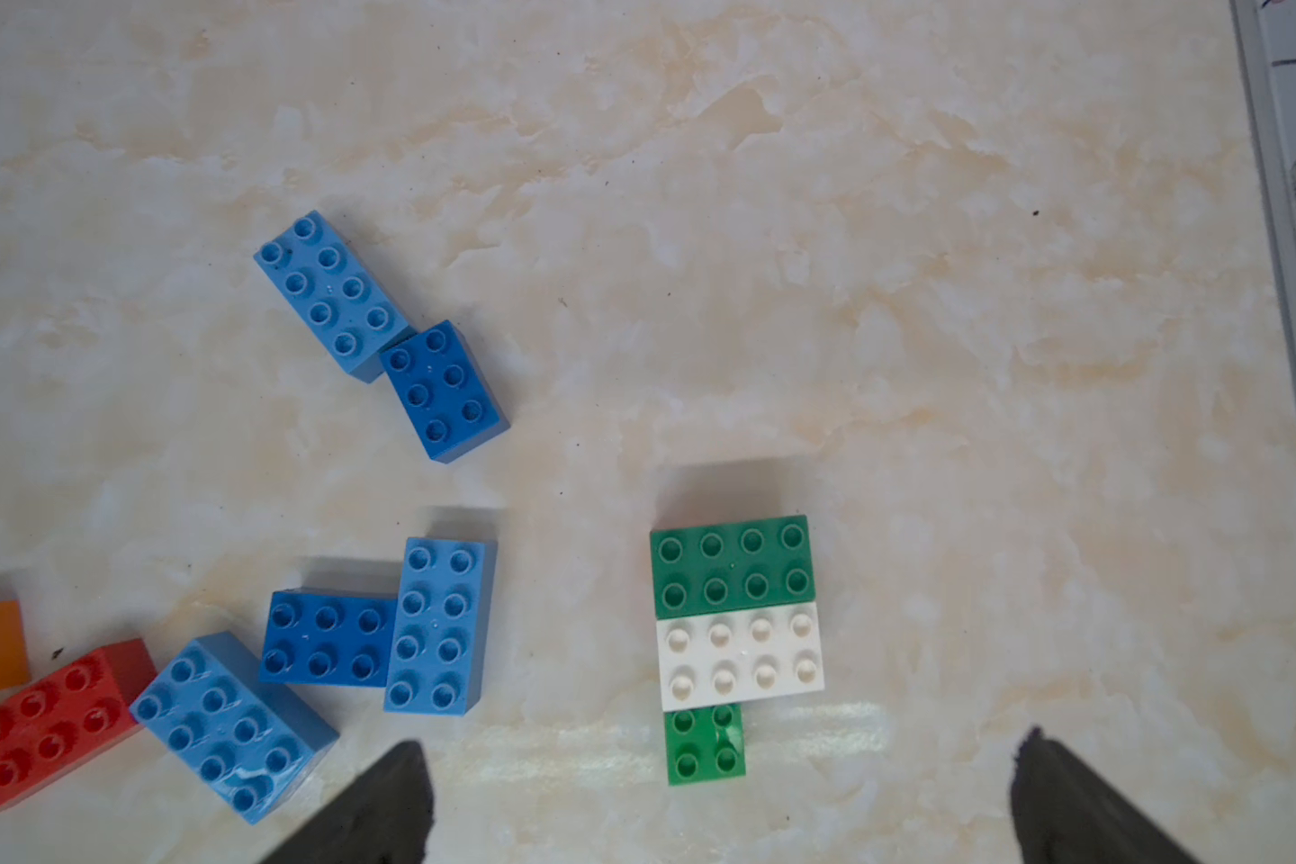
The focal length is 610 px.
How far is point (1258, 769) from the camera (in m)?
0.293
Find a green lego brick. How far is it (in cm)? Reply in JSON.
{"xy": [737, 565], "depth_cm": 24.2}
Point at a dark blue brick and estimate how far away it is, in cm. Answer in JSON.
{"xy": [443, 392], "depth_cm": 25.8}
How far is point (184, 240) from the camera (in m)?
0.277
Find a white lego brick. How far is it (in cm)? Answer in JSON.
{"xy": [742, 655], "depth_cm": 23.7}
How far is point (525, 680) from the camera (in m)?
0.264
